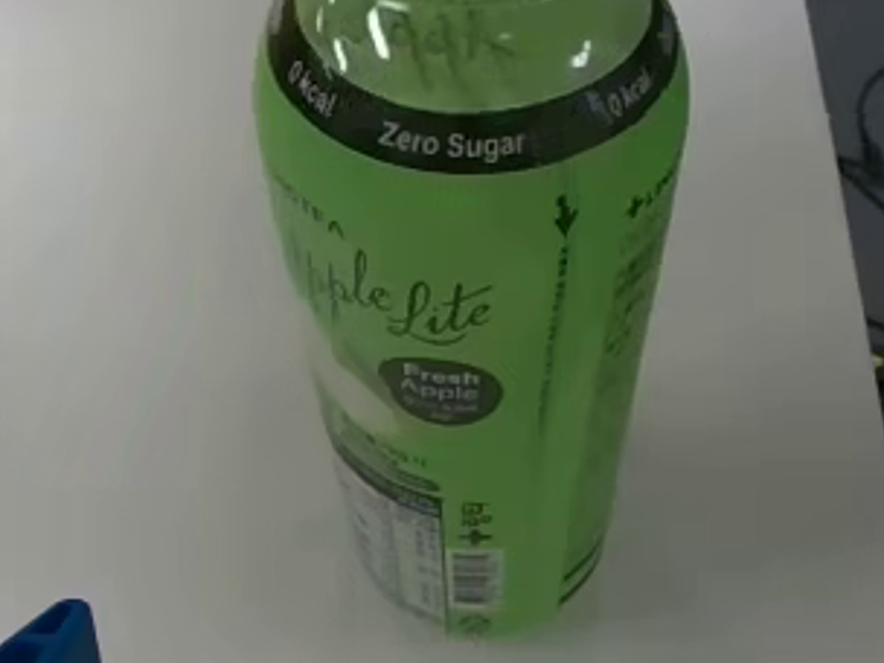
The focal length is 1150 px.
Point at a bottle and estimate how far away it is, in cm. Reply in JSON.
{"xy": [469, 135], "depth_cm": 14.2}
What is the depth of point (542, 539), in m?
0.233
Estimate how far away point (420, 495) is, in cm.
21.2
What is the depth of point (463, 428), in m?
0.188
